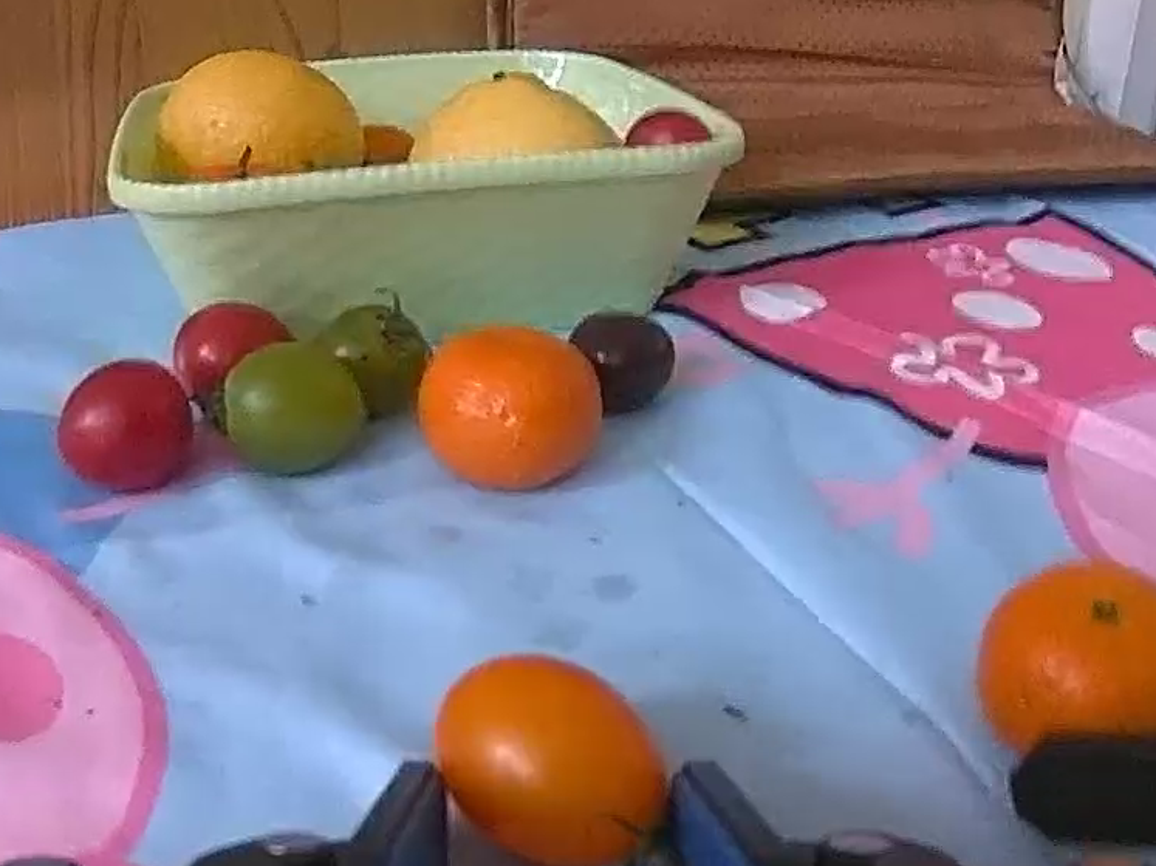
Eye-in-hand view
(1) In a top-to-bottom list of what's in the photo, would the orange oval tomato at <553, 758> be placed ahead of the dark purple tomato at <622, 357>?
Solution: no
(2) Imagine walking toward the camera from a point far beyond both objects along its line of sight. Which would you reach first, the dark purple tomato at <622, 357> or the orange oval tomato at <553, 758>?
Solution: the dark purple tomato
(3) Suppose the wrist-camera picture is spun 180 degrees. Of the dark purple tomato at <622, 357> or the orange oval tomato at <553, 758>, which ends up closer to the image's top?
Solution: the orange oval tomato
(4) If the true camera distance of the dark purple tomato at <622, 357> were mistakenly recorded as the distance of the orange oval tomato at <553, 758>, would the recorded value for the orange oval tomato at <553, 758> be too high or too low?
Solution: too high
